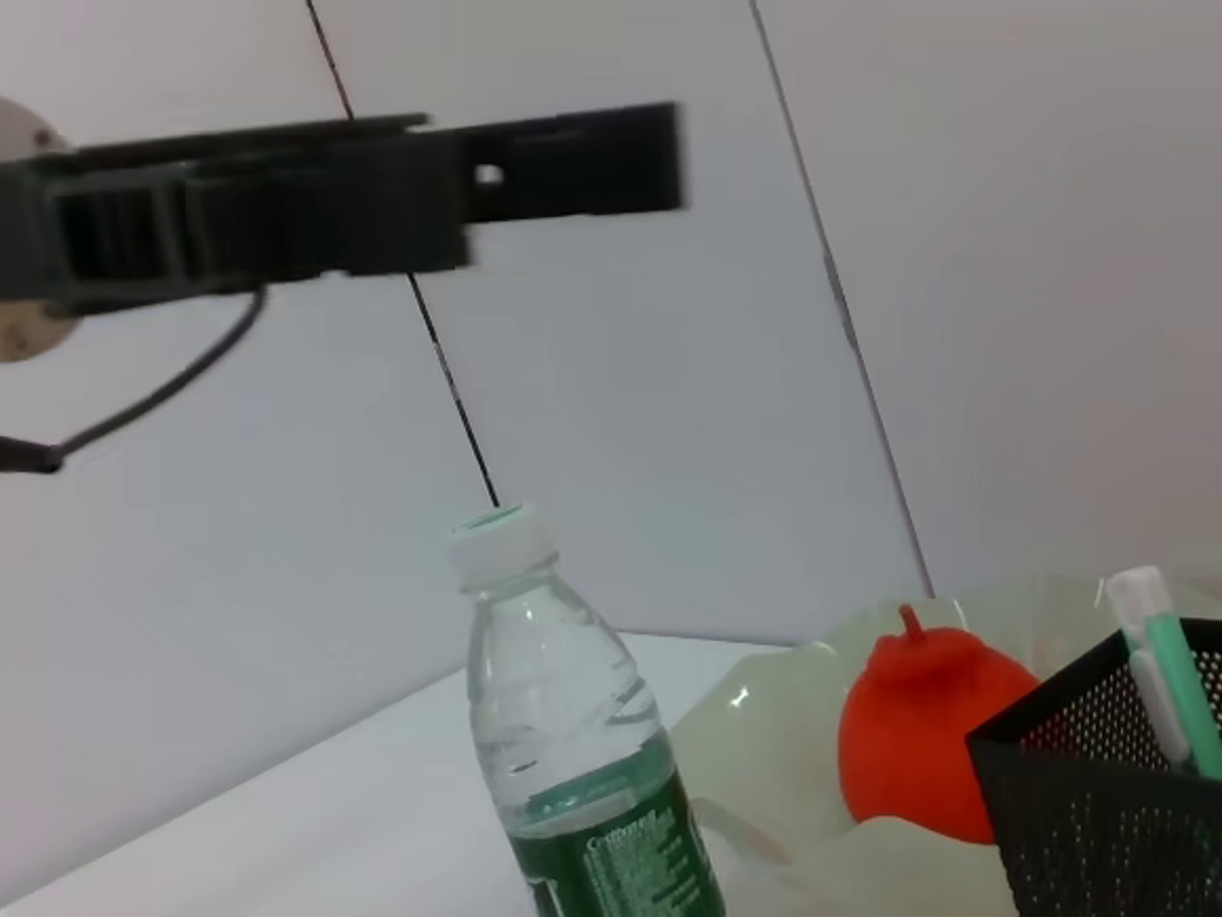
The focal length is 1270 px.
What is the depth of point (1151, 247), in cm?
48.0
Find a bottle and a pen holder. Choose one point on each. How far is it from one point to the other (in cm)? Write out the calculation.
Bottle: pixel (569, 736), depth ≈ 39.1 cm
Pen holder: pixel (1151, 873), depth ≈ 26.7 cm
Difference in the image plane ≈ 12.7 cm
Depth difference = 39.1 - 26.7 = 12.4 cm
Straight-line distance = sqrt(difference in the image plane^2 + depth difference^2) = sqrt(12.7^2 + 12.4^2) = 17.7 cm
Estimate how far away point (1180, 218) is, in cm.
46.7
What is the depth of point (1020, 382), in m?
0.550
